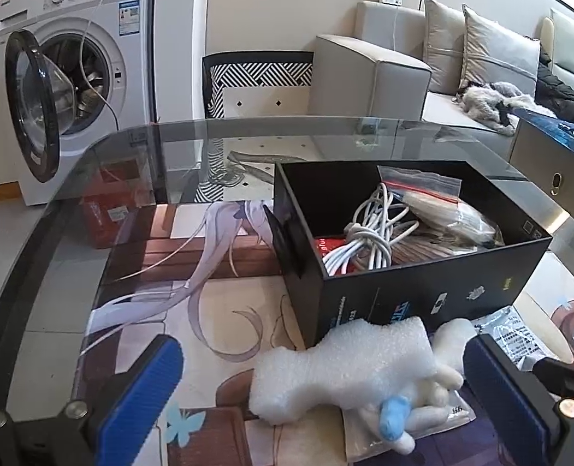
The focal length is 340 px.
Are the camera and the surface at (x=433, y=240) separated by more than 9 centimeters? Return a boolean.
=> true
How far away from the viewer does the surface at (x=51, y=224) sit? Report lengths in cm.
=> about 30.0 centimeters
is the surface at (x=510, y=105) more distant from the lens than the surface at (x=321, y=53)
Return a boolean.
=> false
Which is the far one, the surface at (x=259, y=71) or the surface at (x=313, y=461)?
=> the surface at (x=259, y=71)
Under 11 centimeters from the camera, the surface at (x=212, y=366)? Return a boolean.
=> false
